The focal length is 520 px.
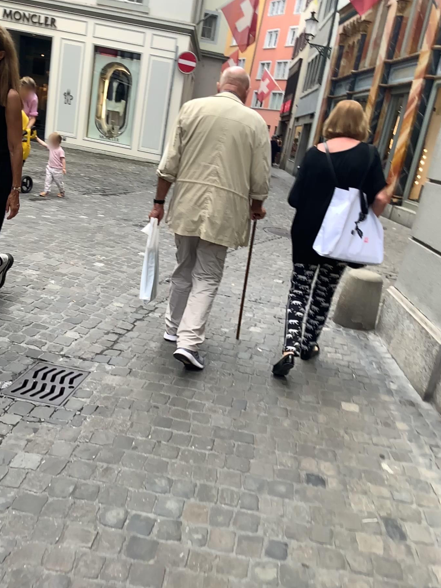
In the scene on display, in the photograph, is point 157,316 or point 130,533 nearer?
point 130,533

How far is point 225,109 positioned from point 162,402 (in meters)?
1.55

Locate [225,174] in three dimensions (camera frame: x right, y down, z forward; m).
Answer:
(0.03, -0.63, 2.73)

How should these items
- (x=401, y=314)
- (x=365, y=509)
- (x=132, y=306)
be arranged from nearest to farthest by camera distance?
(x=365, y=509), (x=401, y=314), (x=132, y=306)

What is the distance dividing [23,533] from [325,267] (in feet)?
6.78

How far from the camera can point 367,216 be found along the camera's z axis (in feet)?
9.36

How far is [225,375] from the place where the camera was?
9.80ft

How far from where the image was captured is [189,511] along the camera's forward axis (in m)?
1.90

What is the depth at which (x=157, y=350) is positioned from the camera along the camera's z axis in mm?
3166

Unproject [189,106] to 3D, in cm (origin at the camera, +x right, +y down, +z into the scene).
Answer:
(-17, -101, 278)

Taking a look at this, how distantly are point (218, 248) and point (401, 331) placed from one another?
1366 millimetres

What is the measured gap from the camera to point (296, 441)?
243 cm

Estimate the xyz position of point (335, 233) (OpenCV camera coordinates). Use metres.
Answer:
(0.60, -0.32, 2.73)

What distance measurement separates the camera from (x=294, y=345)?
2.97m

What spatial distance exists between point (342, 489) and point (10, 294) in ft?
8.16

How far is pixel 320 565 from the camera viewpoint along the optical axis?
1743 mm

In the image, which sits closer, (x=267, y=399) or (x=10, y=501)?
(x=10, y=501)

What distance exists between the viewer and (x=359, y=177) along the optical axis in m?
2.78

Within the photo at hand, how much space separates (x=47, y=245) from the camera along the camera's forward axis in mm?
4707

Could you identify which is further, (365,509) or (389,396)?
(389,396)

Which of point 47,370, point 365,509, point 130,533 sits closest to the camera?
point 130,533

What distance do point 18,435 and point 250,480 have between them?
0.99 m

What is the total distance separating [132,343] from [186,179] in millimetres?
1078
